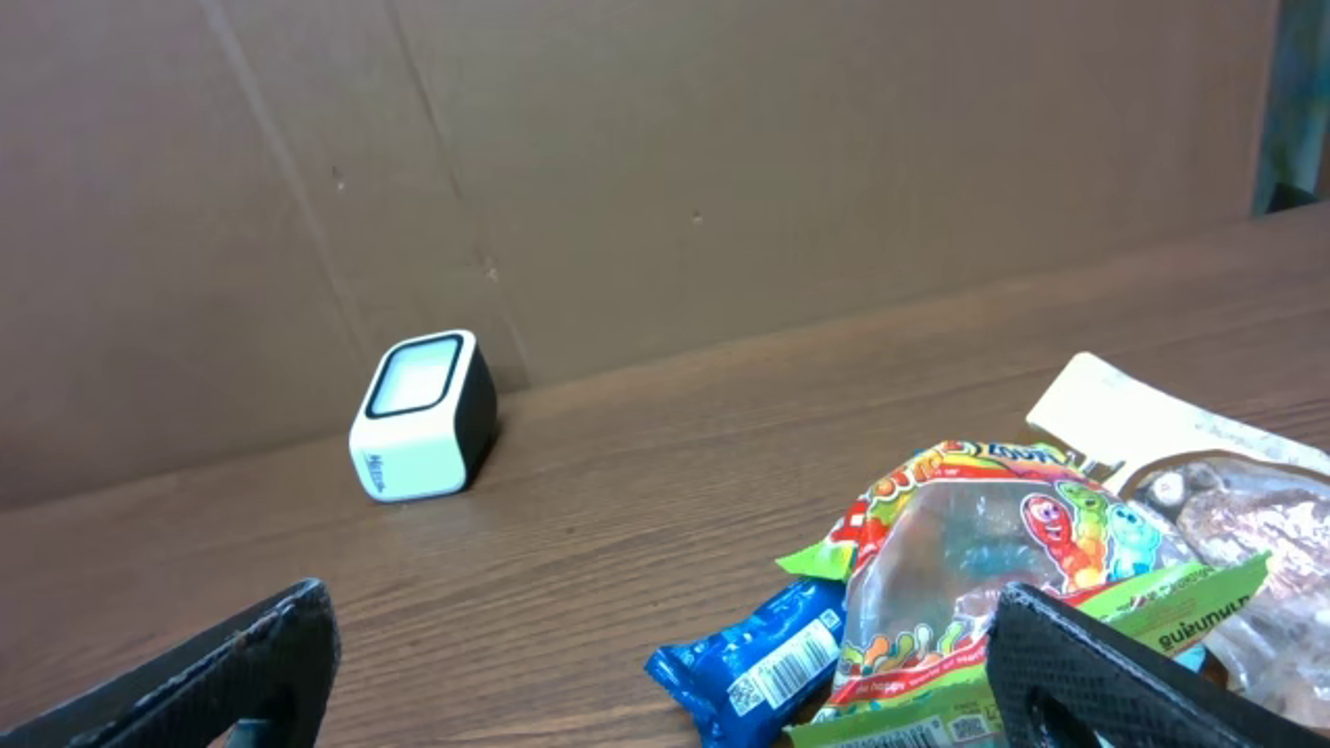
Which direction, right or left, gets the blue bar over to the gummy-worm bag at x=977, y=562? Right.
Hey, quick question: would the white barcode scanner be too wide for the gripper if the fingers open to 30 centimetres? No.
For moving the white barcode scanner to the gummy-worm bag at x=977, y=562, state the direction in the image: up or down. Down.
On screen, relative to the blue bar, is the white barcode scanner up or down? Up.
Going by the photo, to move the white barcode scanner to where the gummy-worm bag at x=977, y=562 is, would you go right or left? Right.
